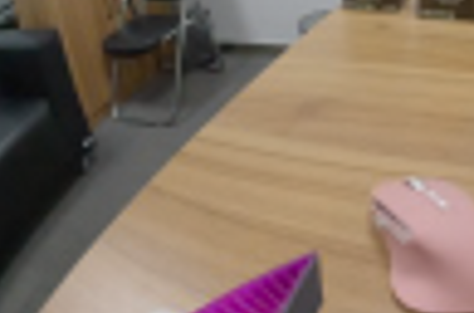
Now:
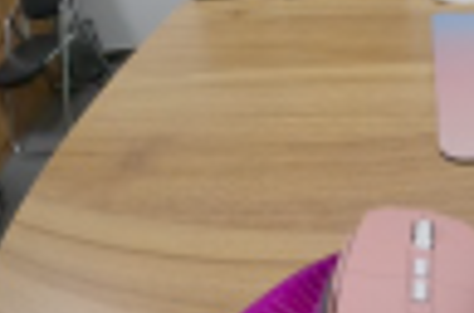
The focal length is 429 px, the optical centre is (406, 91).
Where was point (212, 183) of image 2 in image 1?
[370, 128]
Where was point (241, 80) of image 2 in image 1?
[389, 71]
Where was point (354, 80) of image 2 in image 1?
[469, 82]
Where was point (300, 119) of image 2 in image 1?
[431, 100]
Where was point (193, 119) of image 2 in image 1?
[353, 90]
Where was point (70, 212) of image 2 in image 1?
[254, 135]
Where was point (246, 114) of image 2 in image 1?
[394, 92]
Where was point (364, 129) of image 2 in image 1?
out of view
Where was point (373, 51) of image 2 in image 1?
out of view
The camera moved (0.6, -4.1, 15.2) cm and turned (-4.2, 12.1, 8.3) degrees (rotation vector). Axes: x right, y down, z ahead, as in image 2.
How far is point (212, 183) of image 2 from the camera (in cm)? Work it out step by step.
Match in image 1: (370, 128)
Lens distortion: too large to triangulate
Depth by eye ≈ 24.7 cm
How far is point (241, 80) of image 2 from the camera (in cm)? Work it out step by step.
Match in image 1: (389, 71)
Lens distortion: too large to triangulate
Depth by eye ≈ 34.4 cm
